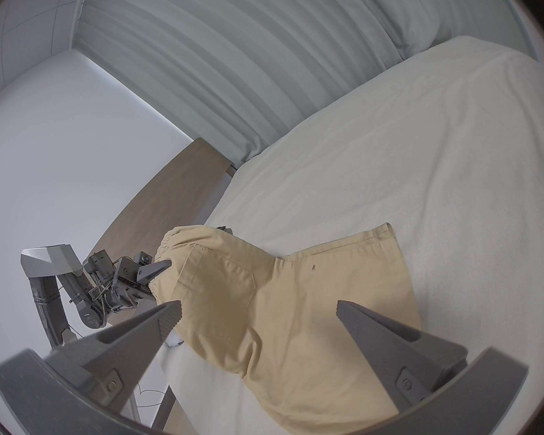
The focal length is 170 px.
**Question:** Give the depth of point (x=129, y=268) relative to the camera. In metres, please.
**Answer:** 0.218 metres, roughly.

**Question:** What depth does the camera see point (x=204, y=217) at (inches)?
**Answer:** The depth is 45.8 inches.

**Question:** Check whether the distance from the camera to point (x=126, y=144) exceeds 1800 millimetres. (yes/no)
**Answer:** no

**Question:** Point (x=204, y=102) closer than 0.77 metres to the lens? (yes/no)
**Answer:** no

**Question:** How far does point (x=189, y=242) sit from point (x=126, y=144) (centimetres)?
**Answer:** Around 131.4 centimetres.

